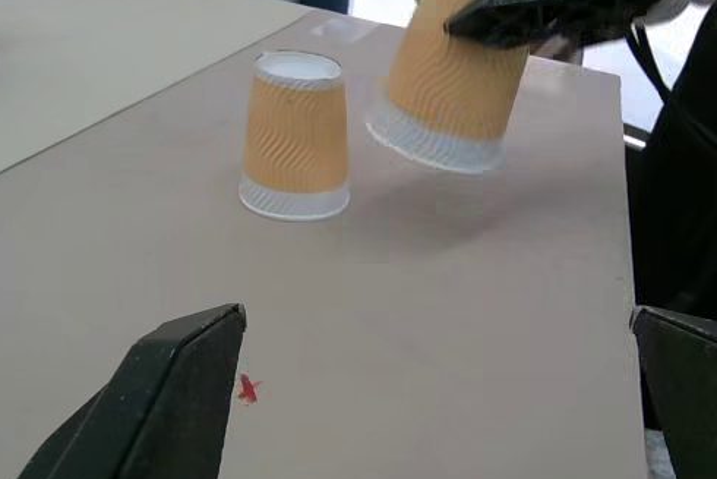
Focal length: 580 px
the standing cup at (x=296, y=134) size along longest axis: 10.1 cm.
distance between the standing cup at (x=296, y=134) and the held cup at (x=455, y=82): 9.6 cm.
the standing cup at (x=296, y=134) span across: 6.1 cm.
